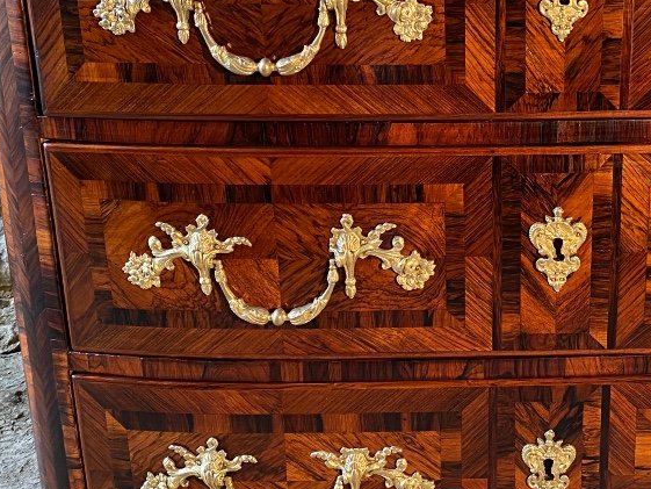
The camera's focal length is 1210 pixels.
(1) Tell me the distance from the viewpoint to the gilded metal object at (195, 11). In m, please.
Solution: 1.125 m.
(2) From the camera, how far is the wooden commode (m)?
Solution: I'd estimate 1.184 m.
